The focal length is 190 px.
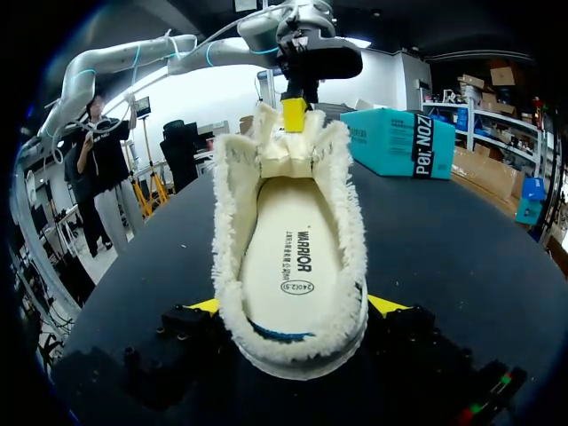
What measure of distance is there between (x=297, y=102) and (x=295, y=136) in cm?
3.8

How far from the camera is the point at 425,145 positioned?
1.010 feet

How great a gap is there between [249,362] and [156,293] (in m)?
0.11

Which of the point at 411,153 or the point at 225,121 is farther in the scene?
the point at 225,121

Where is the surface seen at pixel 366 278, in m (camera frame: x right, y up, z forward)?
(0.054, -0.040, 0.132)

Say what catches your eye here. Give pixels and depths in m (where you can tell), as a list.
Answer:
- cream insole (284, 248)
- shoe (293, 346): 0.056 m

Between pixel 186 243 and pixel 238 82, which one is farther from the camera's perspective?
pixel 238 82

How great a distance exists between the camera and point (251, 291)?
0.08 m

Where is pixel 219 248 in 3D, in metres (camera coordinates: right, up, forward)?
(-0.036, -0.010, 0.082)

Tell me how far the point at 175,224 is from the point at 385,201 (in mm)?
309

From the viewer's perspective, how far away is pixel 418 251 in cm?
15.0

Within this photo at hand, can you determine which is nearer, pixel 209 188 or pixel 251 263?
pixel 251 263

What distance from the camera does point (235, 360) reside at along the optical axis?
0.252 ft

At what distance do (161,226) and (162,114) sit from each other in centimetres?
366.4

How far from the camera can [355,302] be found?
0.06m

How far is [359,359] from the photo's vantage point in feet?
0.26

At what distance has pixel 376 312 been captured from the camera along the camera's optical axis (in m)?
0.08

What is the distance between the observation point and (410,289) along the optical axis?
11.5cm
